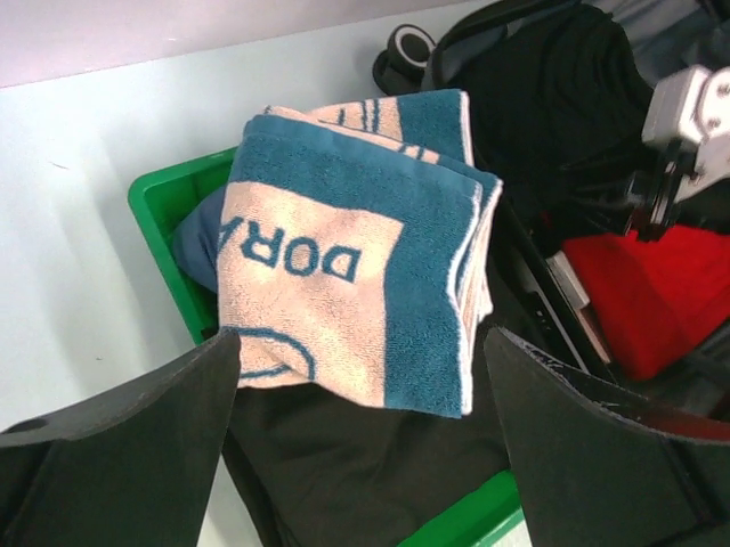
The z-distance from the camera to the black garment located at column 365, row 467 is 313 mm.
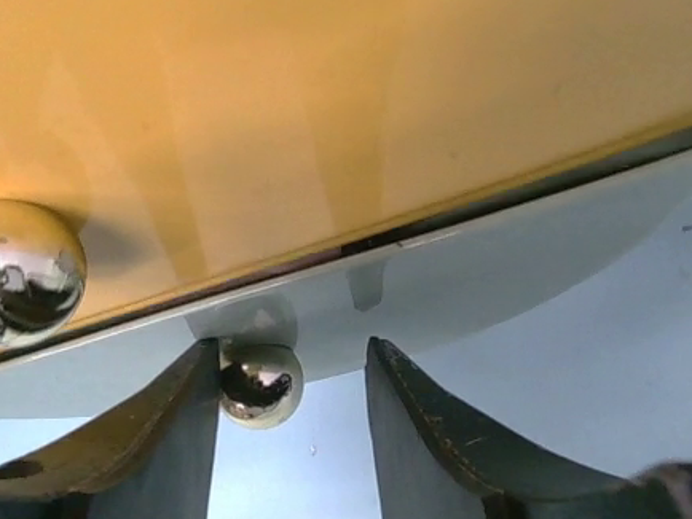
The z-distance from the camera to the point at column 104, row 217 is 92 mm.
